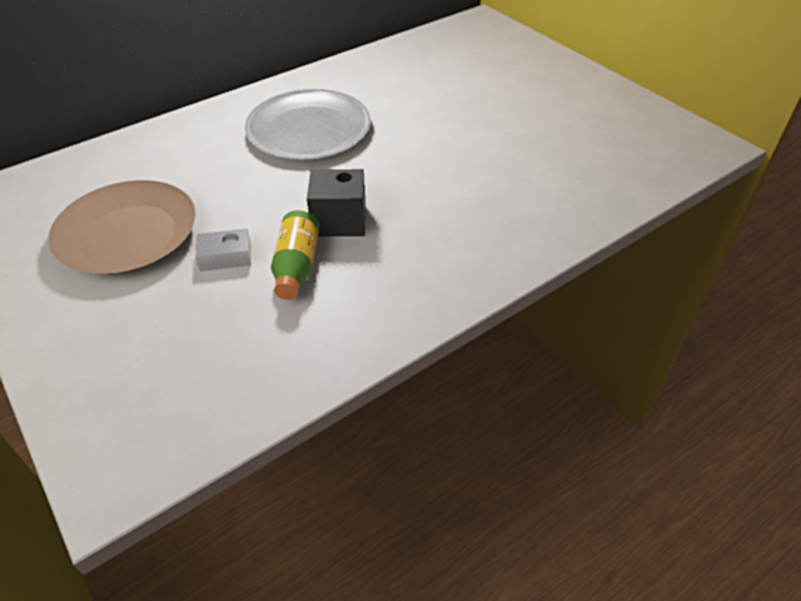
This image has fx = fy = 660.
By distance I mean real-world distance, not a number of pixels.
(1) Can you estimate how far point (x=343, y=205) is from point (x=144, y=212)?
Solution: 0.309 meters
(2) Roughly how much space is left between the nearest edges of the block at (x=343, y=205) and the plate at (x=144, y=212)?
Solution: 0.161 meters
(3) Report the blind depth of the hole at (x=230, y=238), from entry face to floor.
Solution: 0.006 meters
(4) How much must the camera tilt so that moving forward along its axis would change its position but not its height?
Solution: 47°
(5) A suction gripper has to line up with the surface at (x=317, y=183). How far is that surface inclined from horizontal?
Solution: 0°
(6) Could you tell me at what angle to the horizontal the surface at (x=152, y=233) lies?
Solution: 0°
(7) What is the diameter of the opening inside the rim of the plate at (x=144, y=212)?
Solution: 0.196 meters
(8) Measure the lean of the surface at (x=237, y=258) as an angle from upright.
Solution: 2°
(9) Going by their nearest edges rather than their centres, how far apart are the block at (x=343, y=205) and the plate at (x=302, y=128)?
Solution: 0.096 meters
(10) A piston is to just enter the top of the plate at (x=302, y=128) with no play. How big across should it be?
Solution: 0.201 meters
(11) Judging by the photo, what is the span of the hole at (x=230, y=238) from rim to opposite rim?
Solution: 0.023 meters
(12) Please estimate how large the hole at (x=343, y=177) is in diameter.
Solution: 0.023 meters
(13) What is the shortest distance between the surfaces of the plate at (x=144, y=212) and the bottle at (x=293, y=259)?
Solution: 0.123 meters
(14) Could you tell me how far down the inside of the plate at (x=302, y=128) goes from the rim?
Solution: 0.016 meters
